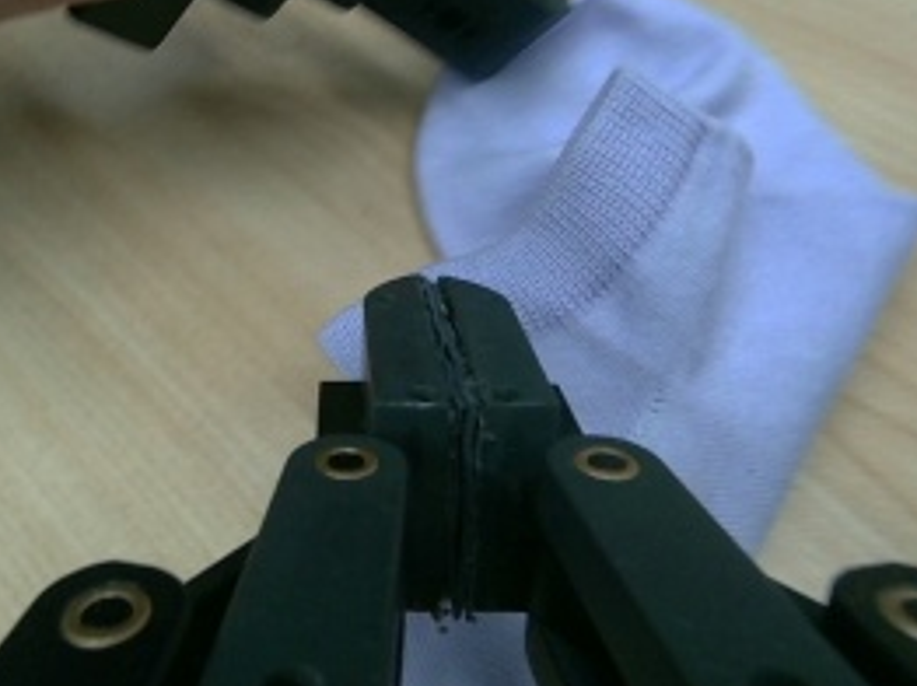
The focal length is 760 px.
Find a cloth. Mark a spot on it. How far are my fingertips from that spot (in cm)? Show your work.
Where the fingertips would meet: at (422, 348), depth ≈ 11.2 cm
Cloth: at (649, 194), depth ≈ 12.3 cm
Forward = object depth − fingertip depth = 12.3 − 11.2 = 1.1 cm
Right of the fingertips ≈ 3.8 cm
Down from the fingertips ≈ -2.4 cm
Distance = √(forward² + right² + down²) = √(1.1² + 3.8² + (-2.4)²) = 4.6 cm
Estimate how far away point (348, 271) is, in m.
0.150
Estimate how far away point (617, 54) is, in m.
0.161
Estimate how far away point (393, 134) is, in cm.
16.4
